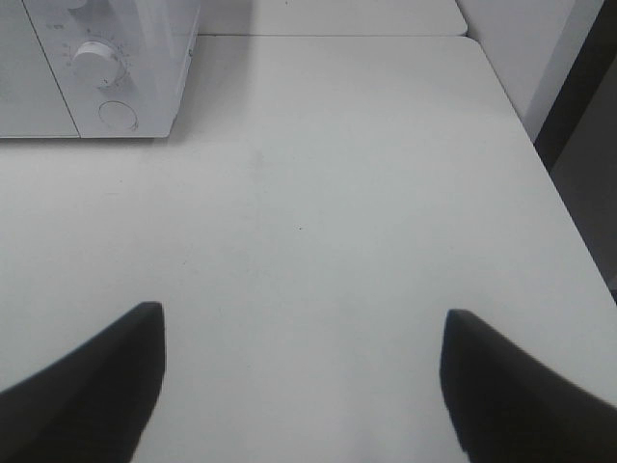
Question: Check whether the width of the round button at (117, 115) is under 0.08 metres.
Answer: Yes.

